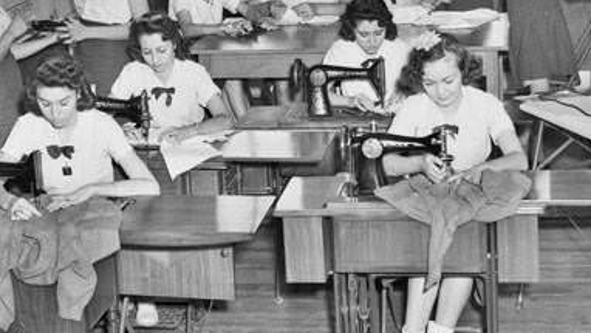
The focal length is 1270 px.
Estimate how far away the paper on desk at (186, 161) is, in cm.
407.4
